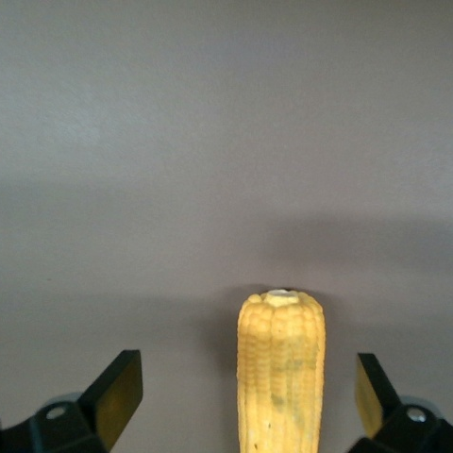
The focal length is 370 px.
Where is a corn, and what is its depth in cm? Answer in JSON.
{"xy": [280, 321], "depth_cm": 19.8}
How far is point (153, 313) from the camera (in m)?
0.236
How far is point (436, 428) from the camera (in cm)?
9.8
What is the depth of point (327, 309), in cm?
23.7
